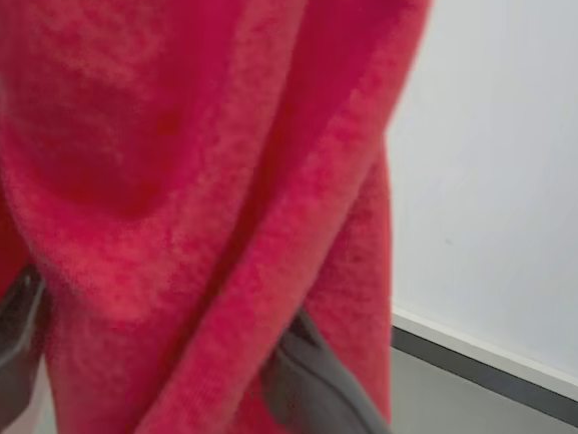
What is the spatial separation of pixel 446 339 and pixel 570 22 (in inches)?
15.72

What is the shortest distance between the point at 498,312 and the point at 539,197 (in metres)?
0.165

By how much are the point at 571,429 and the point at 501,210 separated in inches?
11.07

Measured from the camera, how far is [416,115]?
0.643m

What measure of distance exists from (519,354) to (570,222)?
19.4 centimetres

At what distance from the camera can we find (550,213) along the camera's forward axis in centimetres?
62.3

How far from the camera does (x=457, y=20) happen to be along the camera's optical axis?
579 millimetres

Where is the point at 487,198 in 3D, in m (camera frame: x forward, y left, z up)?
(0.647, -0.224, 0.020)

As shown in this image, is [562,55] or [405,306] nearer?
[562,55]

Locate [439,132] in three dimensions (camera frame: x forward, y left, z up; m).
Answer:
(0.639, -0.169, 0.097)

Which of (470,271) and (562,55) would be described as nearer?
(562,55)

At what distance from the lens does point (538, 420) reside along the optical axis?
674 millimetres

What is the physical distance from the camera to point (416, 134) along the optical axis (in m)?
0.653

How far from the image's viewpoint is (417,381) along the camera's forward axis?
71.4 cm

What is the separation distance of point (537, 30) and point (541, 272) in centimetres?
27.2

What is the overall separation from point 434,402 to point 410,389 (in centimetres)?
3.2

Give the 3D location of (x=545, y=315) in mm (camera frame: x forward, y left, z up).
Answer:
(675, -302, -121)

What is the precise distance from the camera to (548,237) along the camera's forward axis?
636mm

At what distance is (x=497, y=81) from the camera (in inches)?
23.18

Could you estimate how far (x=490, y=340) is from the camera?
0.721 metres
